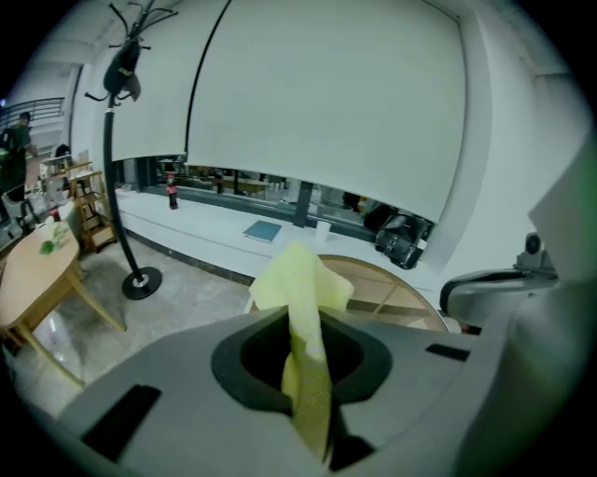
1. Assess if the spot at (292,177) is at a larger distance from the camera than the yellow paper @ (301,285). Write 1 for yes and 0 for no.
1
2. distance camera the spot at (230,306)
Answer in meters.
From the viewpoint of this photo, the spot at (230,306) is 0.711 meters away.
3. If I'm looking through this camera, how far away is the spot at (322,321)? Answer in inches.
From the viewpoint of this photo, the spot at (322,321) is 3.6 inches away.
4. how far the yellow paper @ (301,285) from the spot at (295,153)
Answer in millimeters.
Measured in 3D, the distance from the yellow paper @ (301,285) to the spot at (295,153) is 738 millimeters.
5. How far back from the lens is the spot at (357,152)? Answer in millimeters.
Measured from the camera, the spot at (357,152) is 625 millimeters away.
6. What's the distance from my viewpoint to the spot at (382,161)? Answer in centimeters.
The camera sees the spot at (382,161) at a depth of 62.4 centimeters.
